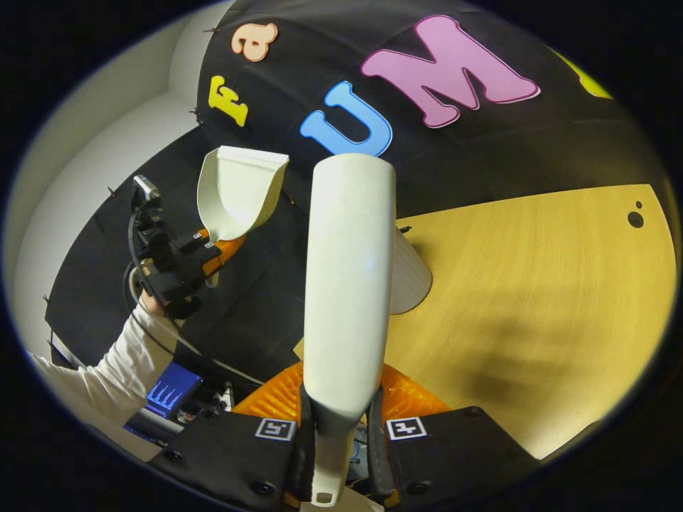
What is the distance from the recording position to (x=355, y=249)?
8.7cm

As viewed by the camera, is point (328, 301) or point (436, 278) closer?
point (328, 301)

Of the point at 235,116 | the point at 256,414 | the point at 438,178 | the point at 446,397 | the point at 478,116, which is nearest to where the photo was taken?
the point at 256,414

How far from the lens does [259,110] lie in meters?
1.082

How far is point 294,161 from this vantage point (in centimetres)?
134.7

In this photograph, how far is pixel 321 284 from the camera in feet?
0.292

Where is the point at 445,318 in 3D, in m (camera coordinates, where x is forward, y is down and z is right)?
(0.572, 0.197, 0.296)

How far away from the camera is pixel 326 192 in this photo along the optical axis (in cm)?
9.1

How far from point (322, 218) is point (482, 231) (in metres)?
0.801

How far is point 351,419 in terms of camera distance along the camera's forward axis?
3.35 inches

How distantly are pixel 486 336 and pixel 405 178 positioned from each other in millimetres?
838

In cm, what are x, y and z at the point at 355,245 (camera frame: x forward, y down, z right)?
(8.7, -0.4, 0.5)

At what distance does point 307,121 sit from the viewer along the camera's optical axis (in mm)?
1007

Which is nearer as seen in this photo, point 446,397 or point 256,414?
point 256,414

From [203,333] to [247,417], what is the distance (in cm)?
143.2

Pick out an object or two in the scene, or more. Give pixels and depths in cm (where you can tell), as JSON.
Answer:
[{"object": "table", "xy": [542, 306]}, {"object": "bin", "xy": [410, 274], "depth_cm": 64.1}, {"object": "broom", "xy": [346, 284], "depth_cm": 8.6}, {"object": "dustpan", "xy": [240, 188]}, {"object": "white sleeve", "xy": [115, 370]}]

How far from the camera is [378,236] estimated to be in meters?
0.089

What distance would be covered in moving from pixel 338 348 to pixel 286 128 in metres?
1.422
